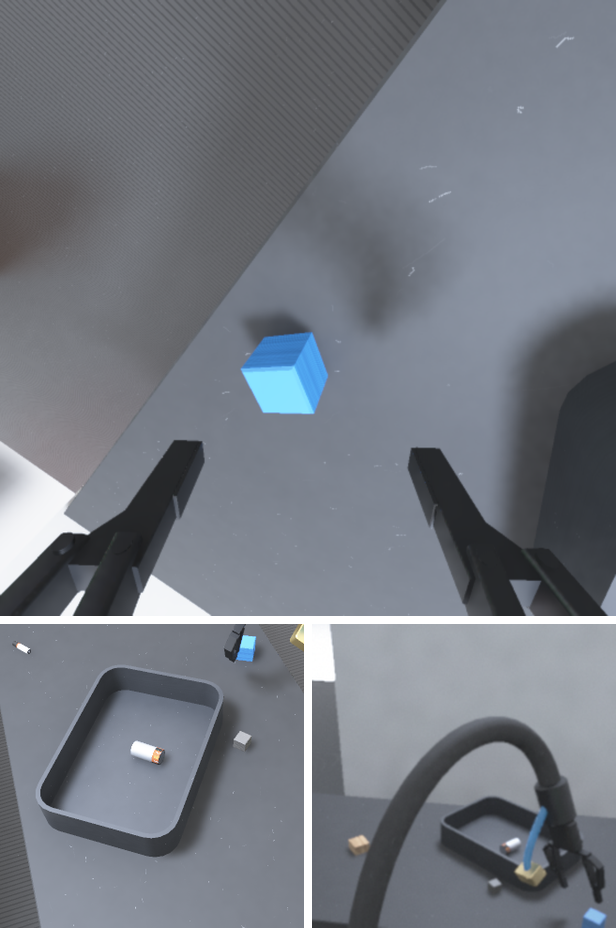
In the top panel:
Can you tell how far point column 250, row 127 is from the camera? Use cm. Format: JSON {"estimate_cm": 75.6}
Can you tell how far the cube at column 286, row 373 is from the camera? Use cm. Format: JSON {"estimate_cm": 14.6}
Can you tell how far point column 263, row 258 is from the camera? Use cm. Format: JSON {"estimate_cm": 15.6}
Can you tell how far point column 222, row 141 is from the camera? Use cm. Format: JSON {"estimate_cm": 79.4}
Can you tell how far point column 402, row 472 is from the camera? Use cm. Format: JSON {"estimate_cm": 20.8}
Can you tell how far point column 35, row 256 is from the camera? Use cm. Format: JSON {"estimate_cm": 130.5}
